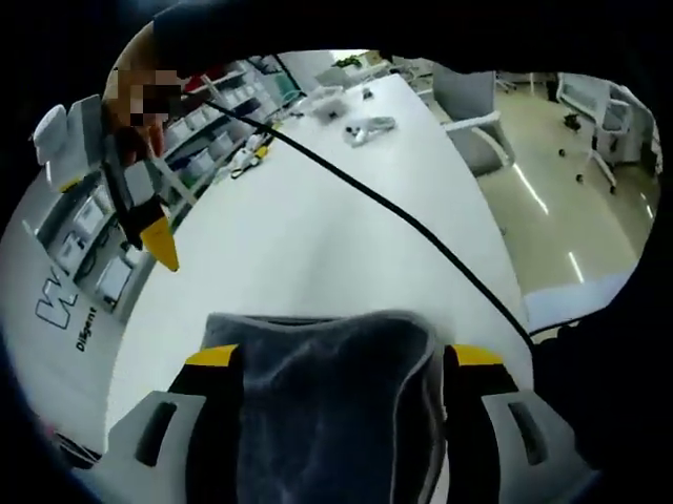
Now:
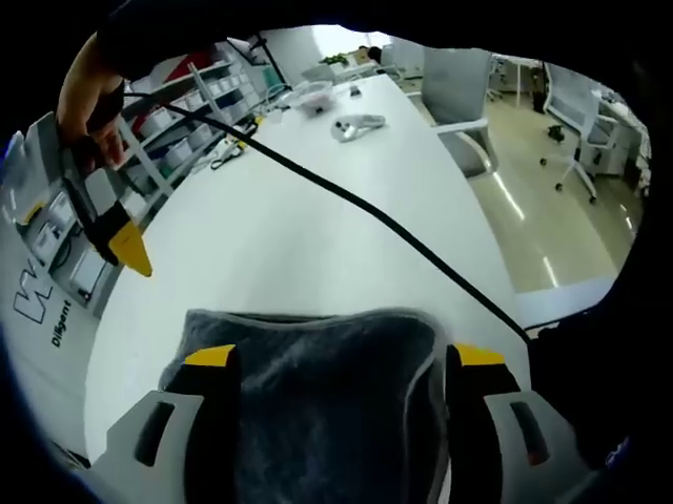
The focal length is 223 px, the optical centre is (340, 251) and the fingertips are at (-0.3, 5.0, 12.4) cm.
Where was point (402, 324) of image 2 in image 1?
[397, 326]
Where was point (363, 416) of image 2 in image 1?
[359, 413]
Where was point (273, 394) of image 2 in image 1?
[279, 391]
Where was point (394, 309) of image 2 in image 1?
[391, 311]
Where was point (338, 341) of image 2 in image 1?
[339, 342]
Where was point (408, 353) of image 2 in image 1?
[402, 353]
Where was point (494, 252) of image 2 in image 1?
[502, 254]
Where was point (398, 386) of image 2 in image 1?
[392, 386]
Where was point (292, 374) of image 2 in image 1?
[296, 374]
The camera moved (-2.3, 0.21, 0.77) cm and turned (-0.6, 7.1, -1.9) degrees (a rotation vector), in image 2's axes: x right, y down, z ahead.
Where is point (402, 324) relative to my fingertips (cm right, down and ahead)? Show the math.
Match in image 1: (397, 326)
Lens distortion: small
Corrected for the turn = (397, 326) rotated by (0.6, -7.1, 1.9) degrees = (366, 323)
Shift in x = 366 - 402 = -36 px
Pixels from centre = 366 - 340 = 26 px
Depth = (focal length * move right - pixels from centre * move ahead) / shift = (223 * (-2.3) - 26 * 0.77) / (-36) = (-512.9 - 20.02) / (-36) = -532.92 / (-36) = 14.8 cm
Right of the camera ≈ 4.4 cm
Down from the camera ≈ 5.3 cm
Offset = (right, down, depth) - fingertips = (4.4, 5.3, 14.8) - (-0.3, 5.0, 12.4) = (4.7, 0.3, 2.4) cm
Between the fingers? no
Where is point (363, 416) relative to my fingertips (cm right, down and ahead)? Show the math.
Match in image 1: (359, 413)
Lens distortion: noticeable, but triangulation still works here
Corrected for the turn = (359, 413) rotated by (0.6, -7.1, 1.9) degrees = (326, 409)
Shift in x = 326 - 363 = -37 px
Pixels from centre = 326 - 340 = -14 px
Depth = (focal length * move right - pixels from centre * move ahead) / shift = (223 * (-2.3) - (-14) * 0.77) / (-37) = (-512.9 - (-10.78)) / (-37) = -502.12 / (-37) = 13.6 cm
Right of the camera ≈ 1.8 cm
Down from the camera ≈ 12.7 cm
Offset = (right, down, depth) - fingertips = (1.8, 12.7, 13.6) - (-0.3, 5.0, 12.4) = (2.1, 7.7, 1.2) cm
Between the fingers? no
